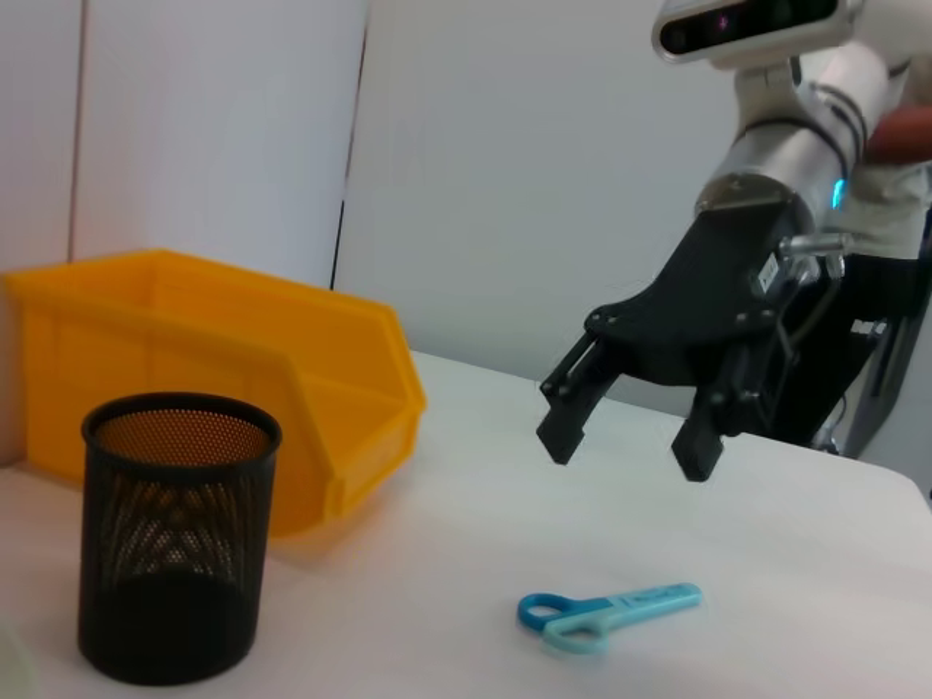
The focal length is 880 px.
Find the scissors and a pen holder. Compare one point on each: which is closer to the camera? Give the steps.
Scissors: at (605, 613), depth ≈ 47.7 cm
Pen holder: at (179, 554), depth ≈ 36.7 cm
Compare the depths: 36.7 < 47.7
Closer to the camera: pen holder
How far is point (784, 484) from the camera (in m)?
0.73
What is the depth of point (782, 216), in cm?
41.2
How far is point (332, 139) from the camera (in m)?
0.88
